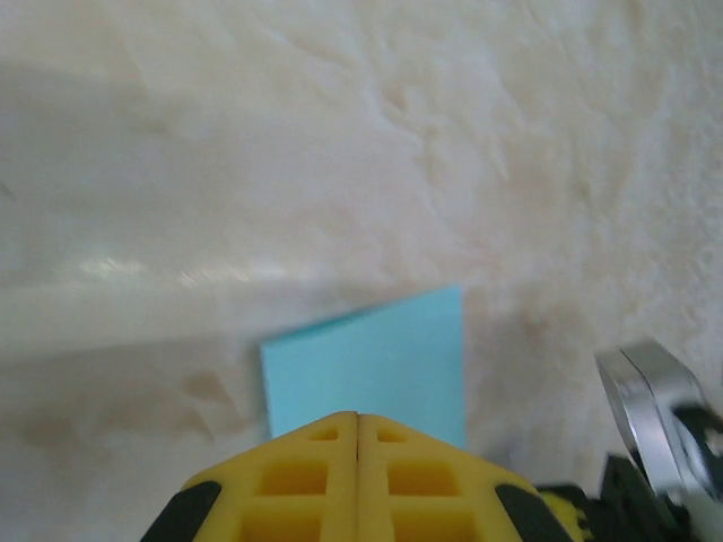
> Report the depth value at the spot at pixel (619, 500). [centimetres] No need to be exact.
19 centimetres
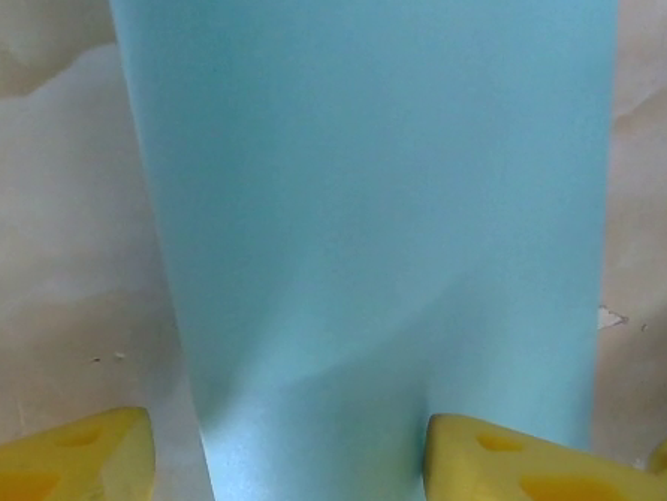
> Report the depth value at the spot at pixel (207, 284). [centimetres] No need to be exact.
9 centimetres
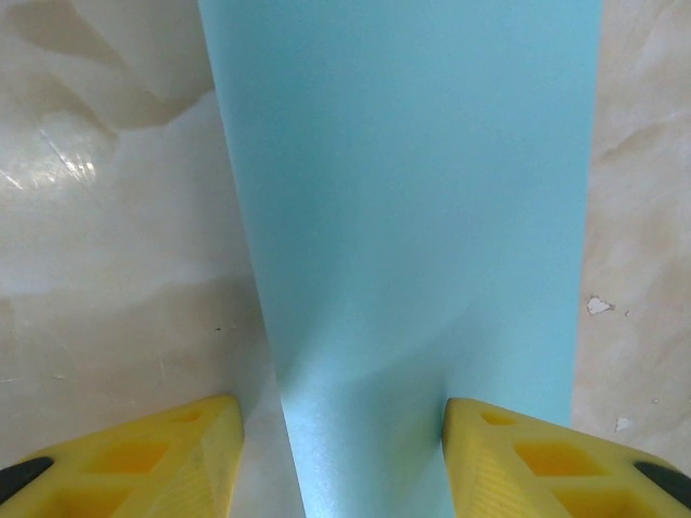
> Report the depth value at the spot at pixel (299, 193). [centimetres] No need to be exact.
8 centimetres
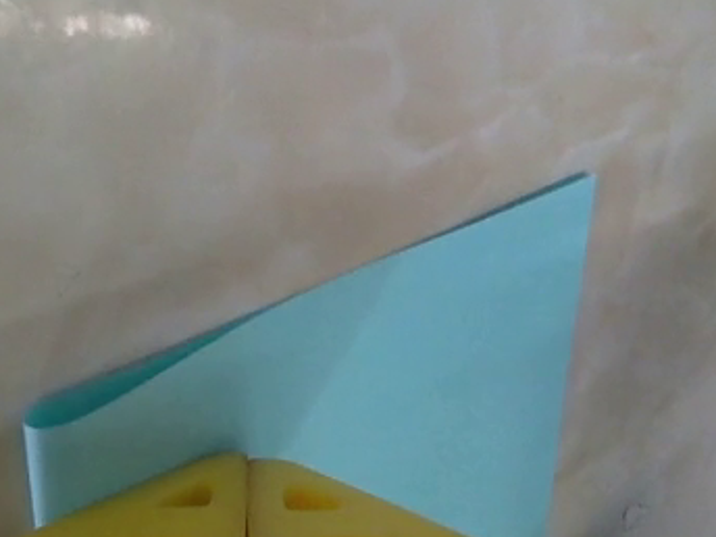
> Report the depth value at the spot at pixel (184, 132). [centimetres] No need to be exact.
7 centimetres
